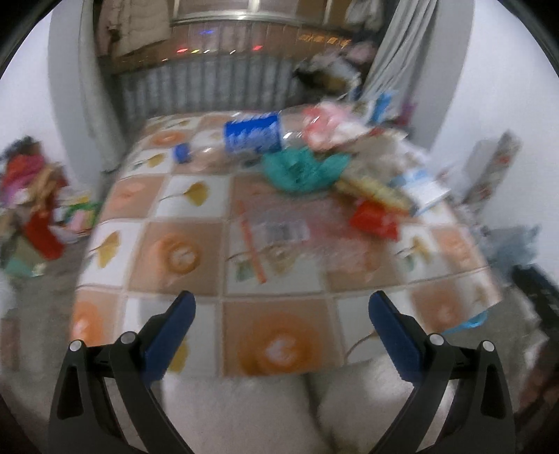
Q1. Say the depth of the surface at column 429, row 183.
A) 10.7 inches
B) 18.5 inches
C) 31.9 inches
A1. A

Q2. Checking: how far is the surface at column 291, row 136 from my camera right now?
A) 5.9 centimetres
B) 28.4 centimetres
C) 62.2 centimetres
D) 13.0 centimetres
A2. B

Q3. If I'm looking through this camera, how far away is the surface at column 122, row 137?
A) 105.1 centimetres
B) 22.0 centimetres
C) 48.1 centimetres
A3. A

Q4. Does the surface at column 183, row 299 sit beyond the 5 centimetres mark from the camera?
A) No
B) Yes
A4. B

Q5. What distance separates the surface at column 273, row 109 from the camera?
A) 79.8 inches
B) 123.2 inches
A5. A

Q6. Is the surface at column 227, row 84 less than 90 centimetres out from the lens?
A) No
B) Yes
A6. A

